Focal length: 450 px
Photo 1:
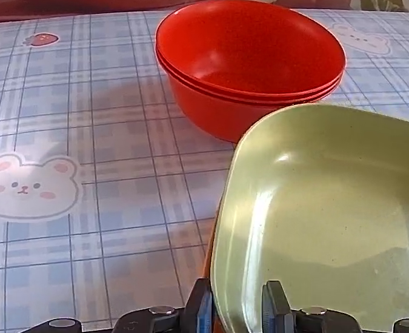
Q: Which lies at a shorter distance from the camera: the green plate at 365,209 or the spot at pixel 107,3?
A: green plate at 365,209
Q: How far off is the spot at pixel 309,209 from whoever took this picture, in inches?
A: 7.9
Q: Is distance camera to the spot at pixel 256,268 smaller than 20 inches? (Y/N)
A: Y
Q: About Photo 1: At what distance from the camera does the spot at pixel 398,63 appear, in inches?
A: 15.3
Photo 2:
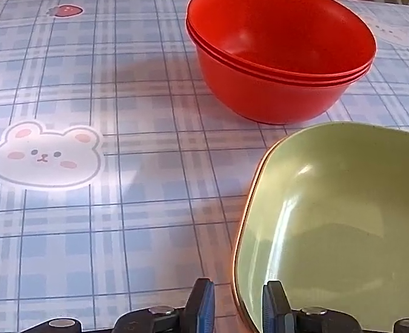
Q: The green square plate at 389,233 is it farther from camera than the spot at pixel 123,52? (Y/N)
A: N
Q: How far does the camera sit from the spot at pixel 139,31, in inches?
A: 13.7
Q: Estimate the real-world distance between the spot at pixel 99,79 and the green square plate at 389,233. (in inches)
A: 8.2
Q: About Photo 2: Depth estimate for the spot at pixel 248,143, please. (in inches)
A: 10.7
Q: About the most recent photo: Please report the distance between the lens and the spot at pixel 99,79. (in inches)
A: 11.8
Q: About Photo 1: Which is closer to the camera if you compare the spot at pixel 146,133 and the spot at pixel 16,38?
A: spot at pixel 146,133
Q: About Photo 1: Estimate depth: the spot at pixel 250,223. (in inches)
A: 7.5
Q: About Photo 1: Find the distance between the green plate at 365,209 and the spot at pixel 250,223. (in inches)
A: 2.3
